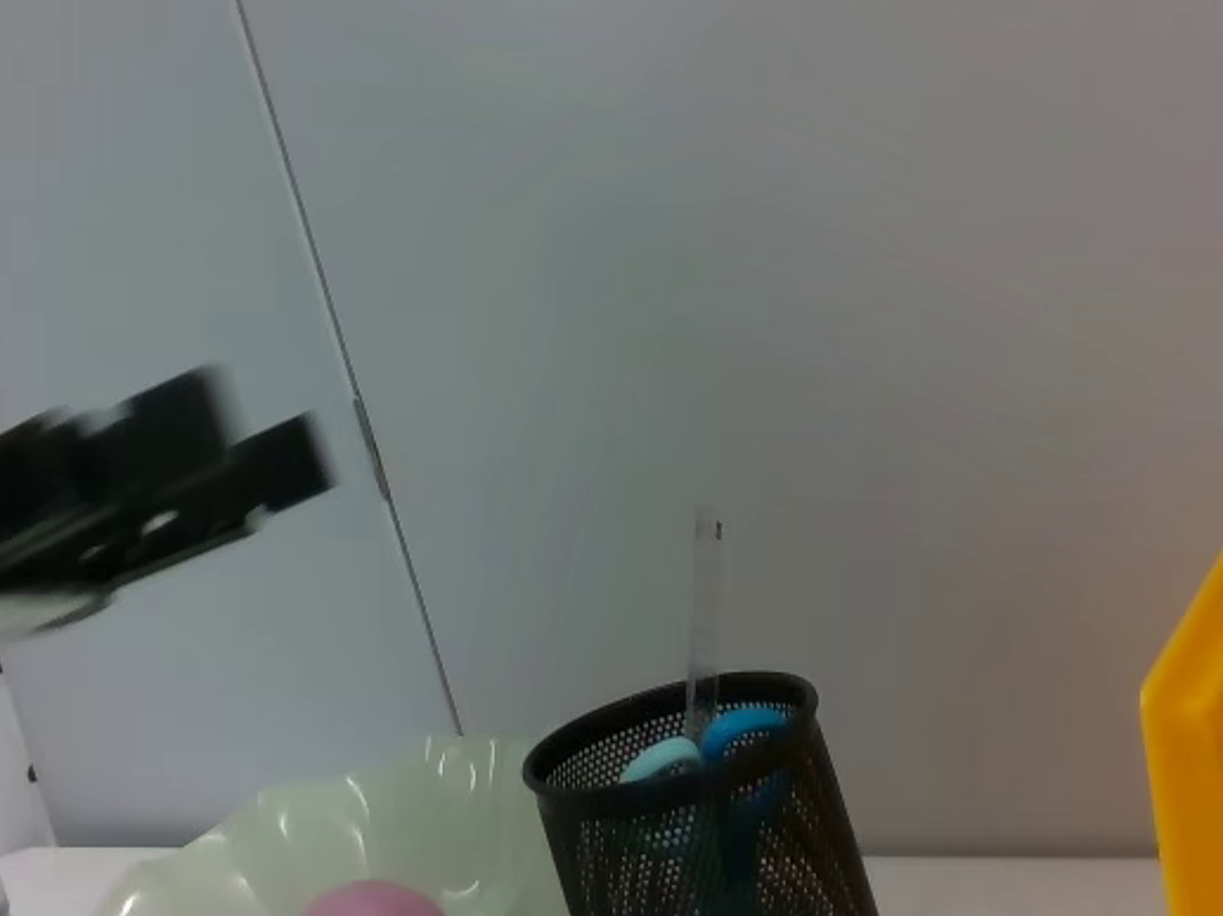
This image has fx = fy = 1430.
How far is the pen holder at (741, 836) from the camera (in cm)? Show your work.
Actual size ≈ 7.4 cm
Edges: (557, 861), (835, 783)
Size in the image = √((835 − 557)² + (861 − 783)²) = 289 px
Distance from the camera = focal length × actual size / size in the image = 1430 × 7.4 / 289 = 36.6 cm
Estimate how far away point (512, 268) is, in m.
0.568
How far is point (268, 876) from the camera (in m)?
0.589
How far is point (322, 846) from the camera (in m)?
0.600
